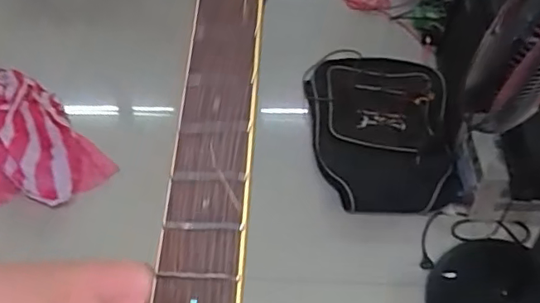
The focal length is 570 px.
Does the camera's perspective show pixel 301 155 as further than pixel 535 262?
Yes

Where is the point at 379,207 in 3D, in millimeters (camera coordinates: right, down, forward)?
(320, 163, 1667)

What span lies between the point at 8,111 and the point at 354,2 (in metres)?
1.458

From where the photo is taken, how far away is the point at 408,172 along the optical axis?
1.720 m

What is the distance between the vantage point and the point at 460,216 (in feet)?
5.344

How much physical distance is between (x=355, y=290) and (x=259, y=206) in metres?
0.355

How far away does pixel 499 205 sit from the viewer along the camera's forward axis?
62.08 inches

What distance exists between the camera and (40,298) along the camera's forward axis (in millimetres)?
269

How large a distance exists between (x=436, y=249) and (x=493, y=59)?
67.8 centimetres

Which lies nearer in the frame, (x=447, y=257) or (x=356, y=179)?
(x=447, y=257)

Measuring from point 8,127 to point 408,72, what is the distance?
136.1cm

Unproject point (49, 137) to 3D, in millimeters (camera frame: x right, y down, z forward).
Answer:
(-700, -43, 1811)

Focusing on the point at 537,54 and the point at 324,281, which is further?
the point at 324,281

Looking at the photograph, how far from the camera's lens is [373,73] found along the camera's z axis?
2078mm

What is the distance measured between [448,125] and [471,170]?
21.5 centimetres

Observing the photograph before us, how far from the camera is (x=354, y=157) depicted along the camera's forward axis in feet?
5.727

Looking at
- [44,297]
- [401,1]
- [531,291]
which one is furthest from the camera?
[401,1]

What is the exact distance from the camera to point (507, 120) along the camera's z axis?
41.08 inches

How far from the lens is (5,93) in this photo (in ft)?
6.207

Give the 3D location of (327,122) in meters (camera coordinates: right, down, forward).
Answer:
(0.183, -0.093, 1.815)

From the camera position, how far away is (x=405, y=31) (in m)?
2.306

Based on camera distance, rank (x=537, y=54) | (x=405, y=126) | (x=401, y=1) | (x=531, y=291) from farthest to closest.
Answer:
(x=401, y=1), (x=405, y=126), (x=531, y=291), (x=537, y=54)

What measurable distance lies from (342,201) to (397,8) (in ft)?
3.366
